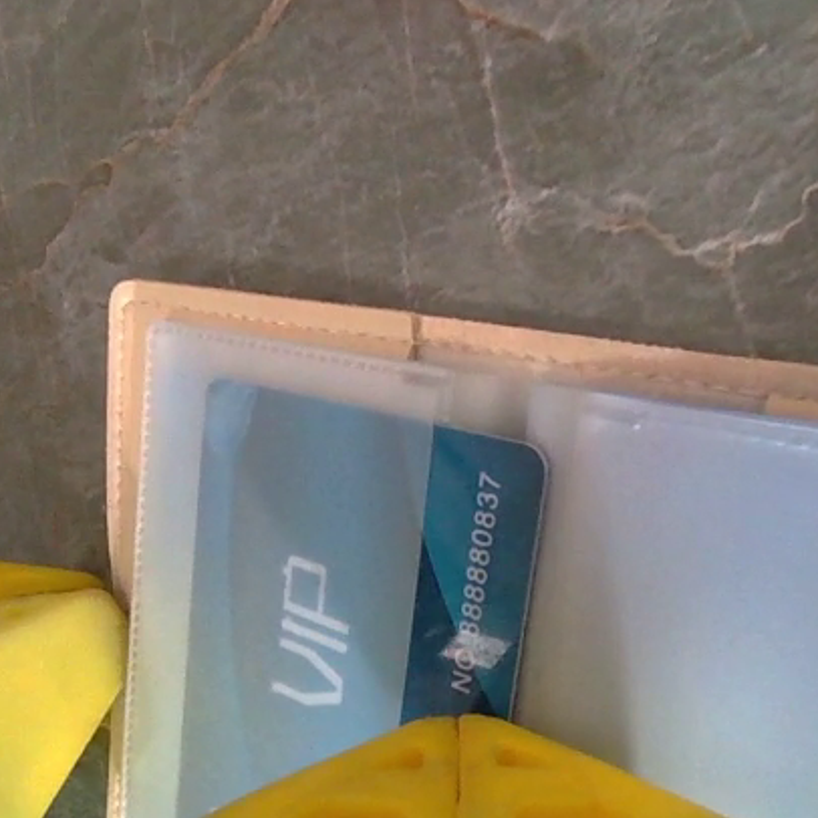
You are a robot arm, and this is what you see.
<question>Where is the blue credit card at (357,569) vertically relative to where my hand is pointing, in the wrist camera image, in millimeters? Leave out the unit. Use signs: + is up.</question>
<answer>15</answer>
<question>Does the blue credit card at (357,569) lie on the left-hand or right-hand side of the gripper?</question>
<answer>left</answer>
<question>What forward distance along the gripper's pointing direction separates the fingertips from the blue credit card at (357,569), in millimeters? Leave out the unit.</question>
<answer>17</answer>
